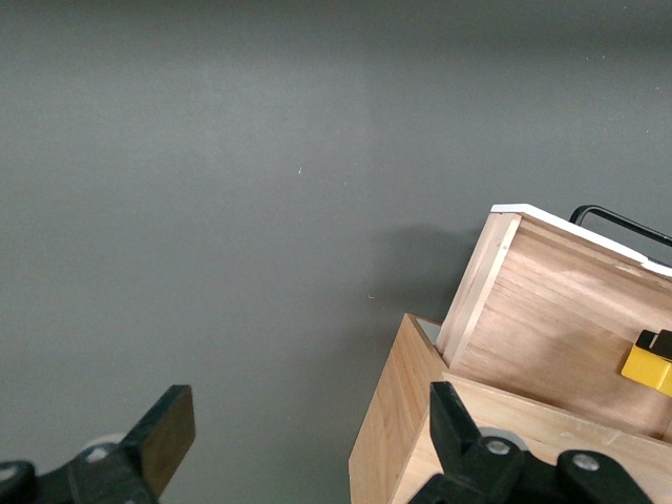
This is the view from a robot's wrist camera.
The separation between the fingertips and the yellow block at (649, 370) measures 18 in.
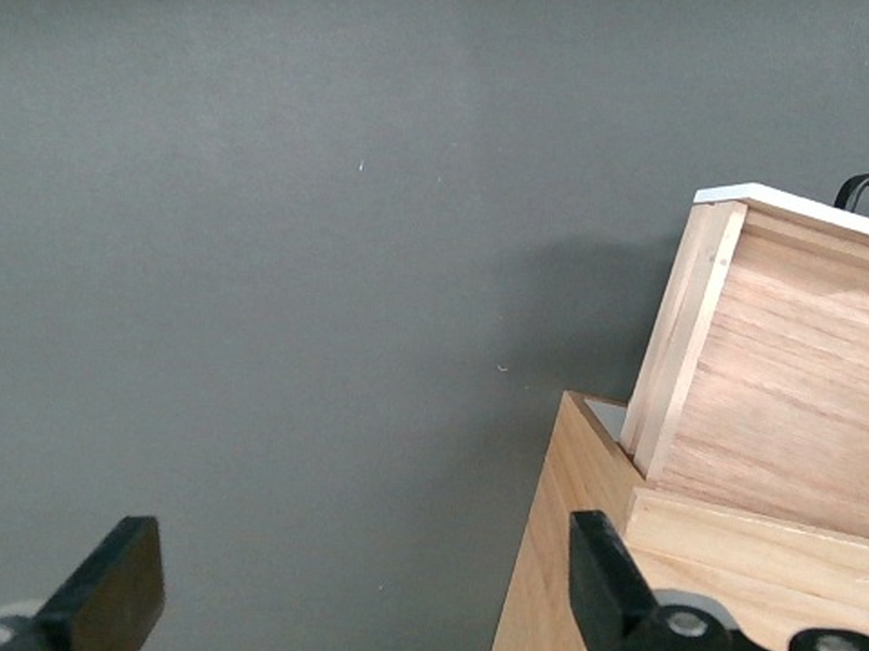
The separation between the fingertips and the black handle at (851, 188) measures 16 in.
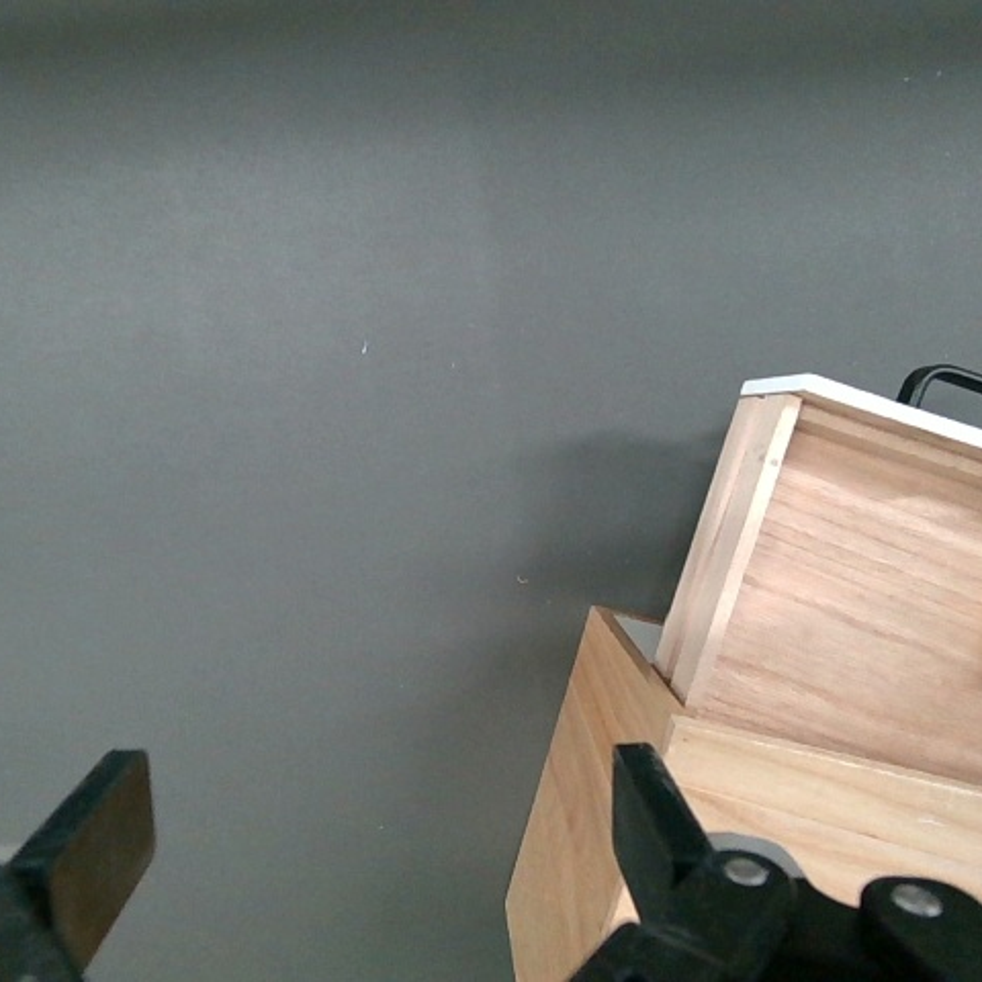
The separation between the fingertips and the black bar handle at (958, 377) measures 16 in.
